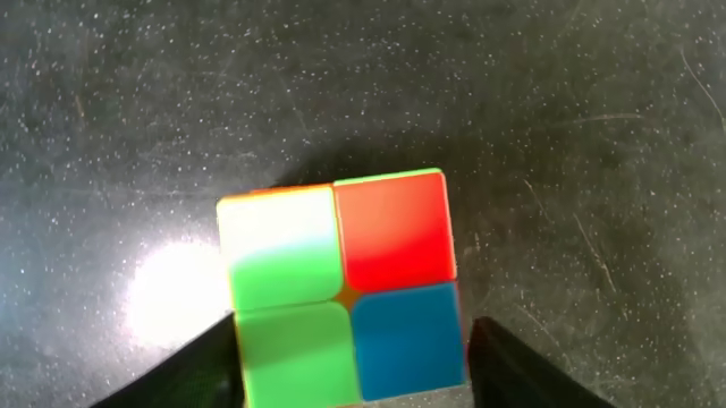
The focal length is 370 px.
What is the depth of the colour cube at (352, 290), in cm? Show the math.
Physical span ≈ 4.8 cm
Opposite edges: (234, 306), (455, 278)
Span in pixels = √((455 − 234)² + (306 − 278)²) = 223 px
Distance from the camera = focal length × physical span / span in pixels = 370 × 4.8 / 223 = 8.0 cm
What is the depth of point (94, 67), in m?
0.123
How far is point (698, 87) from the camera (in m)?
0.136
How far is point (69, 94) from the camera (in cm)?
12.3
